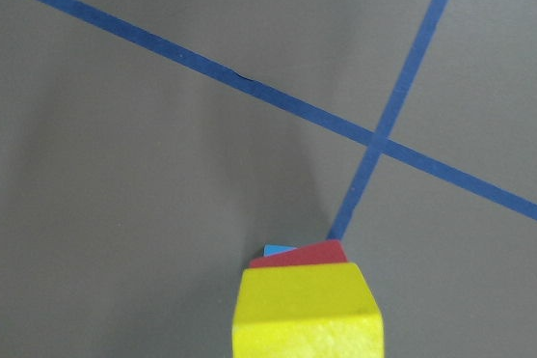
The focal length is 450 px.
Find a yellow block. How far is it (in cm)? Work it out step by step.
Location: (310, 310)
Edge pixels: (236, 310), (379, 310)
Span in the image = 379 - 236 = 143 px
Actual span ~ 4.9 cm
Distance = focal length * actual span / span in the image = 450 * 4.9 / 143 = 15.4 cm
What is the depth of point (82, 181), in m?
0.28
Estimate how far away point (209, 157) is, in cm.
28.5
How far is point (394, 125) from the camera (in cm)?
29.1
